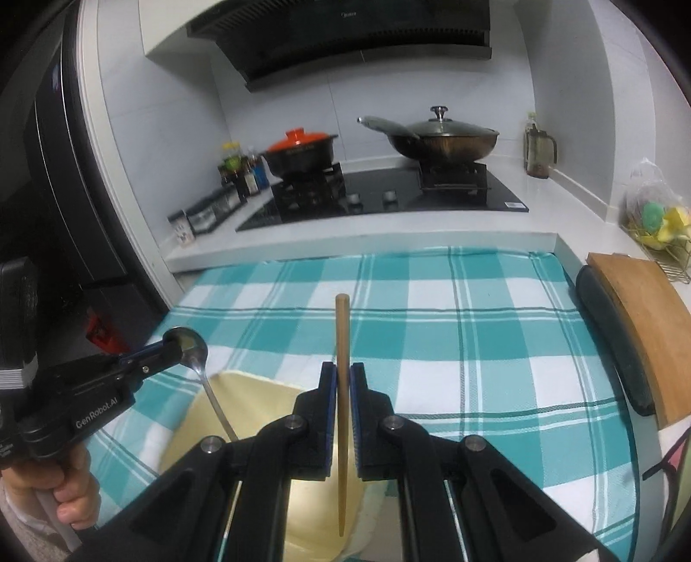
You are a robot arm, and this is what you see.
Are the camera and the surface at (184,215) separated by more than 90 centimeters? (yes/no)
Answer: No.
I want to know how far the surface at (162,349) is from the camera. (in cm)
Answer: Approximately 16.6 centimeters.
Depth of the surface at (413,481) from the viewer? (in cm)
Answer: Approximately 5.3 centimeters.
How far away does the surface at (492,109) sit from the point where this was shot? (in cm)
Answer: Approximately 66.3 centimeters.
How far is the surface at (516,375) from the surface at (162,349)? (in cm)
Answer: Approximately 37.6 centimeters.
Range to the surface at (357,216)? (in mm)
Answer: Approximately 581 millimeters.
